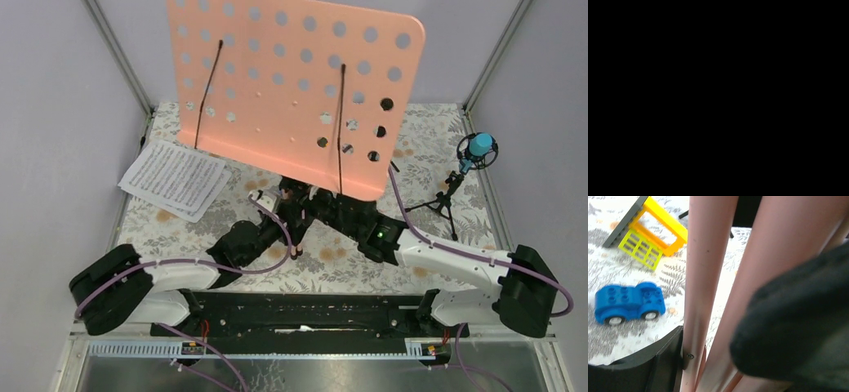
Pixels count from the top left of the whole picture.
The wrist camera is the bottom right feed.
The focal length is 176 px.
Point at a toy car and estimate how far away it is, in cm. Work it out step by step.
Pixel: (629, 303)
Opposite edges: (627, 286), (630, 319)
Size in pixels = √((630 − 627)² + (319 − 286)²) = 33 px
Physical size ≈ 5.0 cm
Distance from the camera = focal length × physical size ÷ size in pixels = 176 × 5.0 ÷ 33 = 26.7 cm
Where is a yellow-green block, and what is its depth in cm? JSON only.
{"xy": [638, 248], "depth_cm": 32.2}
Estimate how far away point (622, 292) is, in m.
0.250
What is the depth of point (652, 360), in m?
0.087
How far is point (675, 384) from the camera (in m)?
0.117
